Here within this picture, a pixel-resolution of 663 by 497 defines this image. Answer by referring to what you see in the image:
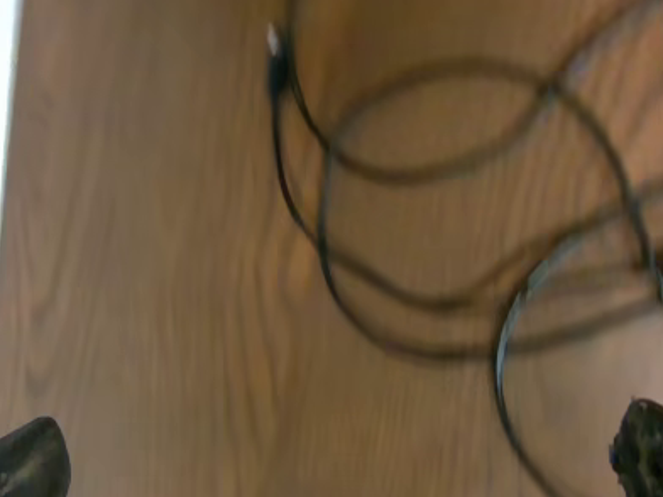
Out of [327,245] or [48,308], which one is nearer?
[327,245]

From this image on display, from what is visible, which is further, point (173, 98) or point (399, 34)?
point (173, 98)

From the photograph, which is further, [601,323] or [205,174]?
[205,174]

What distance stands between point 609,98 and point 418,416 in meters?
0.211

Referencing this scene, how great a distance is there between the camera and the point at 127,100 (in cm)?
43.6

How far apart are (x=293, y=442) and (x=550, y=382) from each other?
18.3cm

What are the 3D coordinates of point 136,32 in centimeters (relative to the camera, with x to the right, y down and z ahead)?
(-15.1, -16.7, 42.6)

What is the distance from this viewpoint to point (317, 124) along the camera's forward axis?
36.0 centimetres

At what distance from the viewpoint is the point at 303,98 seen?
0.363 meters

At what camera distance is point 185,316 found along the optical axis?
42.6cm

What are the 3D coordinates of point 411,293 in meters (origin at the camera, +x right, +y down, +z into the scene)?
(0.049, 0.028, 0.339)

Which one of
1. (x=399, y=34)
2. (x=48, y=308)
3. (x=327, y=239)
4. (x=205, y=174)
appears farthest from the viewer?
(x=48, y=308)

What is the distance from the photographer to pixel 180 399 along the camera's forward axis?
436mm

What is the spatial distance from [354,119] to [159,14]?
184 mm

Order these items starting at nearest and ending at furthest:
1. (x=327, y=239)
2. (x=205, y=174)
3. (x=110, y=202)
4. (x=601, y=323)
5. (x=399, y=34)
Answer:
(x=601, y=323) → (x=399, y=34) → (x=327, y=239) → (x=205, y=174) → (x=110, y=202)

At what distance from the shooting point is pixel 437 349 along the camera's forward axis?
334 mm

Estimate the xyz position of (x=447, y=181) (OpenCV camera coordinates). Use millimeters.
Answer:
(68, -39, 323)

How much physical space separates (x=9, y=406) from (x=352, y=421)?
389mm

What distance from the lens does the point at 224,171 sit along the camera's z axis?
398mm

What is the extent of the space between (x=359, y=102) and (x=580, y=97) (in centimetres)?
12.7

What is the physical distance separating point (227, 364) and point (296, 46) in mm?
231

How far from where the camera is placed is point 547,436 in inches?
12.16

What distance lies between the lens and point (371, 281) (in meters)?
0.351
